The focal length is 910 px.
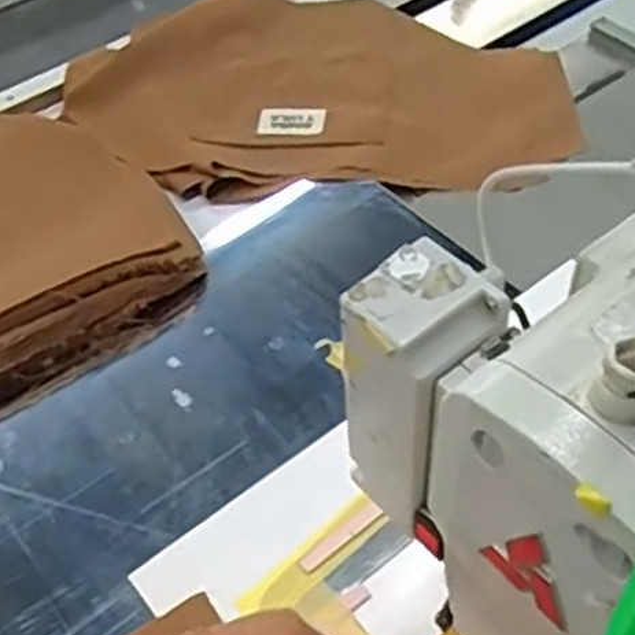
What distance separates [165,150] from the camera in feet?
2.543

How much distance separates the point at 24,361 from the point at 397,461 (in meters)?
0.337

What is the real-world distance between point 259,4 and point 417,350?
72.2cm

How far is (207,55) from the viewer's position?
0.857m

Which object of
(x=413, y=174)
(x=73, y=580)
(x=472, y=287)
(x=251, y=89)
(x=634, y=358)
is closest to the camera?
(x=634, y=358)

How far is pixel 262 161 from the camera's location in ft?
2.529

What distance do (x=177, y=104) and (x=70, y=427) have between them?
33.4 cm

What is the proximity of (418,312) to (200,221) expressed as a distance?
0.469 metres

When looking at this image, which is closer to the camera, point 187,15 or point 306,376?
point 306,376

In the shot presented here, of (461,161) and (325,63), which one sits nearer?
(461,161)

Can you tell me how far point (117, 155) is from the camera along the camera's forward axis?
76.7 cm

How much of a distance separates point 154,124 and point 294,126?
0.401ft

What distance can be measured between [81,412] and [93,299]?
3.15 inches

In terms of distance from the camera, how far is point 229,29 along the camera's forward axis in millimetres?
901

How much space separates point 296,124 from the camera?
800 millimetres

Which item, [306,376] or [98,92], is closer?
[306,376]

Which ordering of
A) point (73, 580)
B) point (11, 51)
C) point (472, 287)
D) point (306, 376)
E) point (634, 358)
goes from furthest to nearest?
1. point (11, 51)
2. point (306, 376)
3. point (73, 580)
4. point (472, 287)
5. point (634, 358)

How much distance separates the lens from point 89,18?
1068mm

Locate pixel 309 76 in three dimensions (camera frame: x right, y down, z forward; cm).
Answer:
(-0.8, -22.7, 84.9)

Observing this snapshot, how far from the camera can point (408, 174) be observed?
749mm

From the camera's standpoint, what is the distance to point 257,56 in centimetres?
87.8

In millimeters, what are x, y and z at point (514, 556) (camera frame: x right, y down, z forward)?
(65, 79, 298)

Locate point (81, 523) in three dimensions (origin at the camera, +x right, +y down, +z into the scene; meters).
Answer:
(-0.143, 0.124, 0.550)
